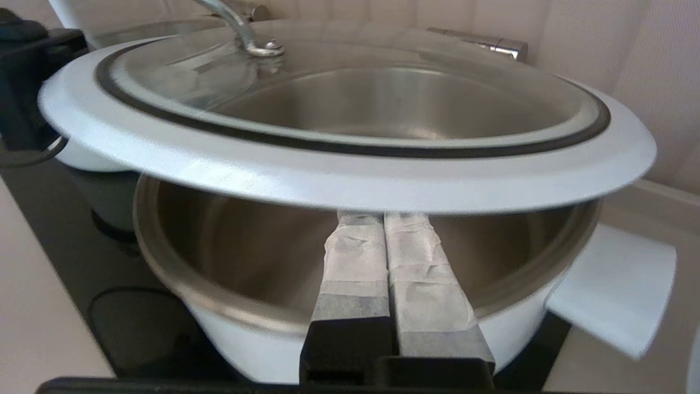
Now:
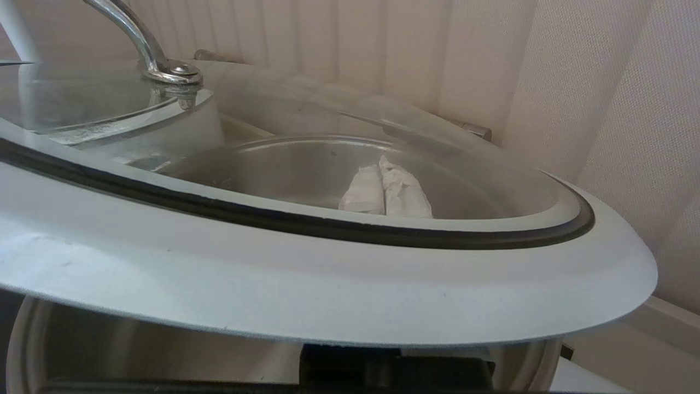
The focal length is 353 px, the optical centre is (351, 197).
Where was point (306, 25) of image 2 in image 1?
out of view
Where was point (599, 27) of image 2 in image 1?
out of view
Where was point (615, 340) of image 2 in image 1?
[651, 234]
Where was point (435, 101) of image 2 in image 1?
[469, 25]
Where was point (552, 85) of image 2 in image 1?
out of view
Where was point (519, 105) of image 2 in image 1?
[556, 17]
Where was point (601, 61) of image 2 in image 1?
out of view
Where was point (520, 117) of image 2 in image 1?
[557, 30]
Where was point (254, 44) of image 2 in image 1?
out of view
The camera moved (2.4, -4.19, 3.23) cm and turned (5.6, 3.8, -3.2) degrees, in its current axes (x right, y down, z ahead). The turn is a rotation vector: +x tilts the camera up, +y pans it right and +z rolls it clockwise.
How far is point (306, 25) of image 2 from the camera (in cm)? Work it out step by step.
In image 1: out of view, so can't triangulate
Depth ≈ 48.2 cm
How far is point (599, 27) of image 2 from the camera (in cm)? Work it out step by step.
In image 1: out of view, so can't triangulate
Depth ≈ 27.4 cm
